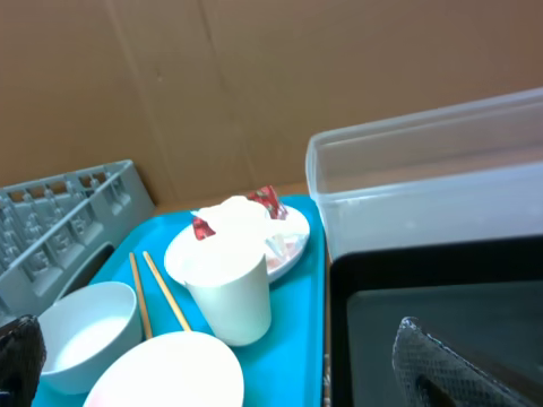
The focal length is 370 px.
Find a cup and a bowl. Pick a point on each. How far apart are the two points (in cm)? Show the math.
Cup: at (222, 293), depth ≈ 30.5 cm
Bowl: at (179, 371), depth ≈ 30.9 cm
Difference in the image plane ≈ 7.7 cm
Depth difference = 30.9 − 30.5 = 0.4 cm
Distance = √(difference in the image plane² + depth difference²) = √(7.7² + 0.4²) = 7.7 cm
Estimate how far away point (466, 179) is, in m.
0.297
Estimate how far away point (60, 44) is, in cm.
60.6
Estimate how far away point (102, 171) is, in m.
0.696
